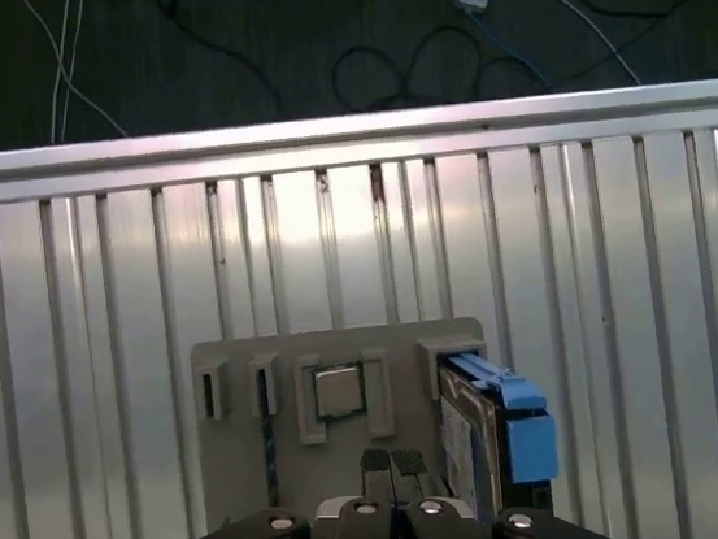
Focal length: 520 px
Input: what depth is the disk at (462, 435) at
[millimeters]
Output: 276 millimeters.
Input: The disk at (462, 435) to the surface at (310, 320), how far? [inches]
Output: 5.6 inches.
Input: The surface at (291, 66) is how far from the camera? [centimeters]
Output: 122.4 centimeters.
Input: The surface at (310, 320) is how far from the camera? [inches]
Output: 14.6 inches.
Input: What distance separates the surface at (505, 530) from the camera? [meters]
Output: 0.106 meters.
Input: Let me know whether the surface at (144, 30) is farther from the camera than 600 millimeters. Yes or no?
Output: Yes.
